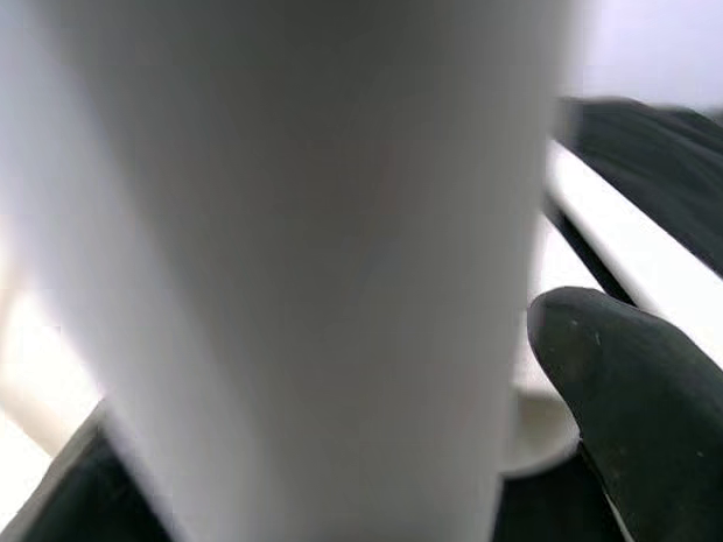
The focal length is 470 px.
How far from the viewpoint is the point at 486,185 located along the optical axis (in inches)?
2.87

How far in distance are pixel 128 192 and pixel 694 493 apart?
82 millimetres

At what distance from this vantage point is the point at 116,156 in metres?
0.065

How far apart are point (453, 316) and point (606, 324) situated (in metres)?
0.031

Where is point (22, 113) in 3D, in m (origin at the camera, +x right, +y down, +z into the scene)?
(-0.059, -0.027, 0.080)

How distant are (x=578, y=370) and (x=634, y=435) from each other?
0.014m

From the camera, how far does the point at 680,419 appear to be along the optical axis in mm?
62

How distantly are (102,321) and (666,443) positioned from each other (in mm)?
76

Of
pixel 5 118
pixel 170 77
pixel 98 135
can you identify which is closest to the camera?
pixel 170 77

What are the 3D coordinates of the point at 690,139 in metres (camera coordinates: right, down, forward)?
(0.294, -0.118, 0.416)

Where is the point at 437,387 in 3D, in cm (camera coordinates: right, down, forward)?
(1.0, 1.5, 6.1)

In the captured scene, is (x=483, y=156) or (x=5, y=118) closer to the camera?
(x=483, y=156)

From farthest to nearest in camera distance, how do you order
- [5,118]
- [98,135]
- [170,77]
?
[5,118], [98,135], [170,77]

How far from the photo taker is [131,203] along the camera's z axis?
0.061 m

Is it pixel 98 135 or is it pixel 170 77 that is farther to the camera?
pixel 98 135

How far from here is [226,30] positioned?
4.1cm

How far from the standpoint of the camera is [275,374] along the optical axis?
54 mm

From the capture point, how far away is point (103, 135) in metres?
0.065

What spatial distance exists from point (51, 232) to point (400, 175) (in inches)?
2.92

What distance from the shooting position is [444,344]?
6.1 cm

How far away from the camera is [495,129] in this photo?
72 millimetres

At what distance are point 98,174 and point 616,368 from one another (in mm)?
85

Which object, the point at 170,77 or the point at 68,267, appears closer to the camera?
the point at 170,77
